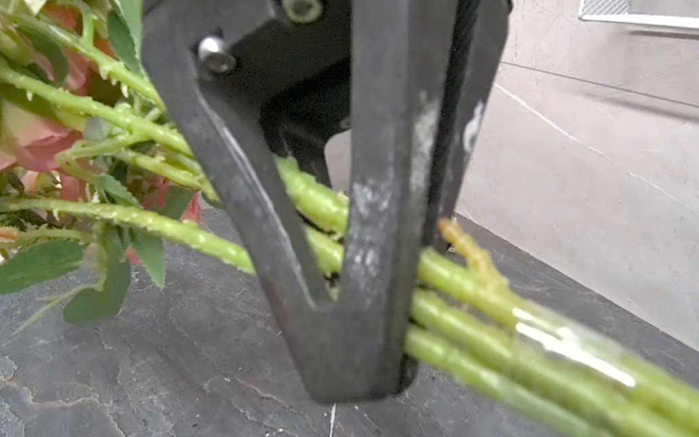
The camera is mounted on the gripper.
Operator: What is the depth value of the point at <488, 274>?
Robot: 7.1 cm
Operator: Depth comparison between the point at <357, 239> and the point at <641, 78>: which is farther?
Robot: The point at <641, 78>
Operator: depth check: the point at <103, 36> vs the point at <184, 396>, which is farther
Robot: The point at <184, 396>
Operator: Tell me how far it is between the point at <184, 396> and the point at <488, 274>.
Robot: 32.6 cm
